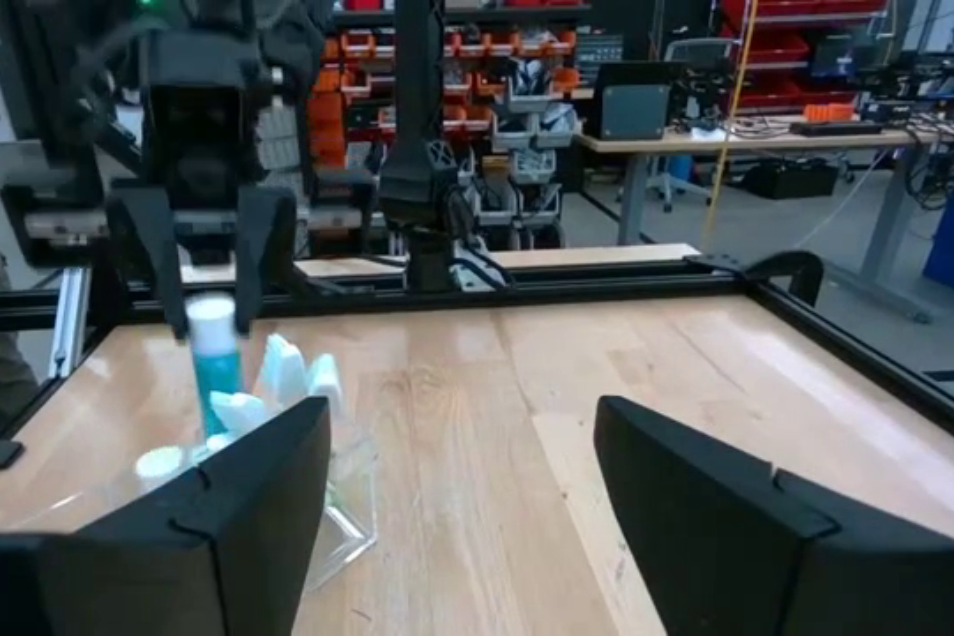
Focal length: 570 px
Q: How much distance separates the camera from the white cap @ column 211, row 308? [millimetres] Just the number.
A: 250
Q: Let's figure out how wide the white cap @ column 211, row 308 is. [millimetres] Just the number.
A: 19
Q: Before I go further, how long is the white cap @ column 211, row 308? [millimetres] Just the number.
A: 27
